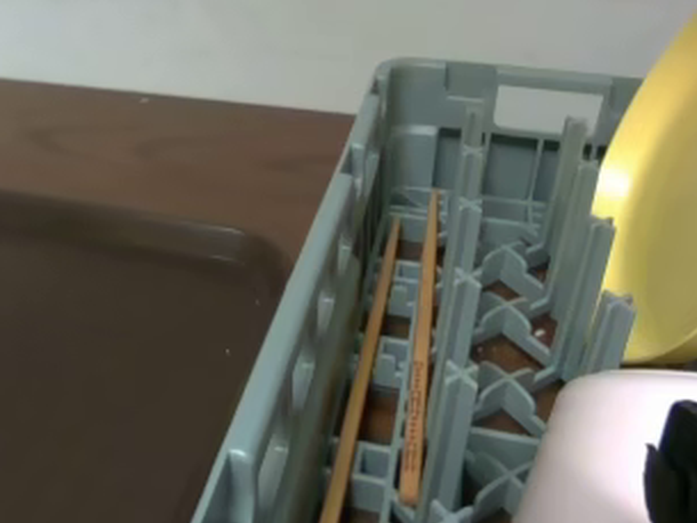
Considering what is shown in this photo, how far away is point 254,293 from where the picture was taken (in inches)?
15.70

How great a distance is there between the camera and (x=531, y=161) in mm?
469

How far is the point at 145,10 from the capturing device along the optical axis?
586 millimetres

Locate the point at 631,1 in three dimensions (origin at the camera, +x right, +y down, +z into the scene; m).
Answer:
(0.200, -0.186, 0.534)

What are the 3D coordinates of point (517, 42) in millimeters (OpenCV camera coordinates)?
(126, -165, 560)

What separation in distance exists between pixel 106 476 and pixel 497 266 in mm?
232

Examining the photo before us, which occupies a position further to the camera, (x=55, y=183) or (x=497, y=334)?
(x=55, y=183)

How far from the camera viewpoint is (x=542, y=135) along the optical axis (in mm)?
460

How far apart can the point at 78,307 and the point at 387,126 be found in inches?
7.98

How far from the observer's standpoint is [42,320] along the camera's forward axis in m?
0.370

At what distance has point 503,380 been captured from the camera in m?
0.330

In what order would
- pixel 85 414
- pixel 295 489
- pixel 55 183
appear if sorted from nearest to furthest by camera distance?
pixel 295 489 → pixel 85 414 → pixel 55 183

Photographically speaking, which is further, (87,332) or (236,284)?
(236,284)

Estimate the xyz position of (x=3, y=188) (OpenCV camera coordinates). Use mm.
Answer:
(-234, -49, 480)

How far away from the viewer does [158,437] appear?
1.029ft

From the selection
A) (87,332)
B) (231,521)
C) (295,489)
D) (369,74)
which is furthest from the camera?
(369,74)

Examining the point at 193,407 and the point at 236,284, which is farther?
the point at 236,284

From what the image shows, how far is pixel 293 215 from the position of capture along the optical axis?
1.556ft

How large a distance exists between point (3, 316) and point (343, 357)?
179 millimetres

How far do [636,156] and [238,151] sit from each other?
27.4 centimetres

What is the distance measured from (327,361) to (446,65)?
0.229 metres

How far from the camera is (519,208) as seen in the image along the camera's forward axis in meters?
0.470

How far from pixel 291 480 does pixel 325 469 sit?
0.192 feet
